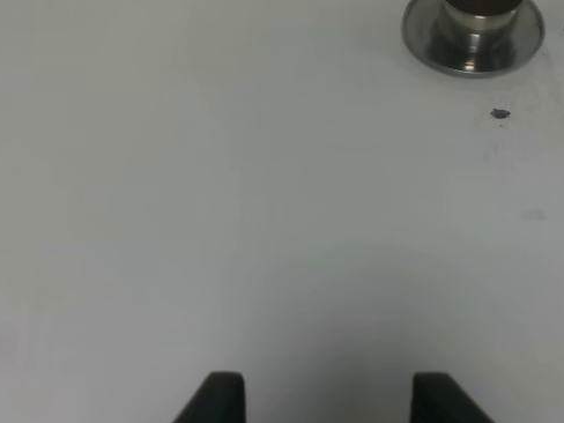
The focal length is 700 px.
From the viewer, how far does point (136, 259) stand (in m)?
0.42

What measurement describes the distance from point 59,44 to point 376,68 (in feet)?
0.78

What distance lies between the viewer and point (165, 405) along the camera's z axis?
36.4 centimetres

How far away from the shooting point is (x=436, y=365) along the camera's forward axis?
0.36 meters

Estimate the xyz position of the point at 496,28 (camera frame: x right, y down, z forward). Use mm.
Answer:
(149, -127, 486)

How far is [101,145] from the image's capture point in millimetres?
480

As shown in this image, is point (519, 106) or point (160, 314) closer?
point (160, 314)

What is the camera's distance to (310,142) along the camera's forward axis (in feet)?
1.54

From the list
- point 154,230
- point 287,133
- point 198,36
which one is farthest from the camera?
point 198,36

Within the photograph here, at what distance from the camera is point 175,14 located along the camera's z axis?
556 mm

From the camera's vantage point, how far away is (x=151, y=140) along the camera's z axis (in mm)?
480

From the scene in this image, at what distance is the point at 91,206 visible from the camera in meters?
0.45

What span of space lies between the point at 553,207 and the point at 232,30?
0.886 ft

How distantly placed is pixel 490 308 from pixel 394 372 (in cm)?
6.8

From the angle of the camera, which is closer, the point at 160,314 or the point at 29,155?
the point at 160,314

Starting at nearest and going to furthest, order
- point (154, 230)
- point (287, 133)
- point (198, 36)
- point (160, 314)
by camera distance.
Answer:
point (160, 314), point (154, 230), point (287, 133), point (198, 36)

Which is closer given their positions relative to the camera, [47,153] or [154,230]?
[154,230]

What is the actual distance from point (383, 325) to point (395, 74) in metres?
0.20

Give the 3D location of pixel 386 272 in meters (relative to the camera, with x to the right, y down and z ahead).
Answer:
(0.061, 0.035, 0.405)

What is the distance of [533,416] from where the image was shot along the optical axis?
34.7 centimetres

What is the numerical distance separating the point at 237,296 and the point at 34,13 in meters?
0.31

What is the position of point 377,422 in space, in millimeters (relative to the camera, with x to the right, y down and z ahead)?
(48, 107, 354)

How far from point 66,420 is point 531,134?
333 millimetres
